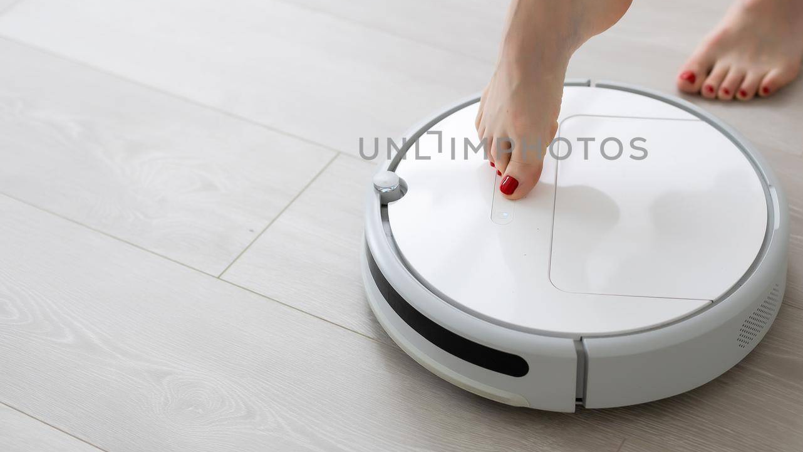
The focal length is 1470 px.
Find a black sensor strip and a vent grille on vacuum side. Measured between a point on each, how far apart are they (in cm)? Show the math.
Black sensor strip: at (448, 337), depth ≈ 113.7 cm
Vent grille on vacuum side: at (759, 319), depth ≈ 116.9 cm
Difference across the image ≈ 24.6 cm
Depth difference = 116.9 - 113.7 = 3.2 cm
Total distance = √(difference across the image² + depth difference²) = √(24.6² + 3.2²) = 24.8 cm
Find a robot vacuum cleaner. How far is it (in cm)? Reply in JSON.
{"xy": [579, 254], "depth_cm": 117.6}
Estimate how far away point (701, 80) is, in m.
1.45
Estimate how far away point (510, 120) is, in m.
1.23
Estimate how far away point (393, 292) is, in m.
1.17
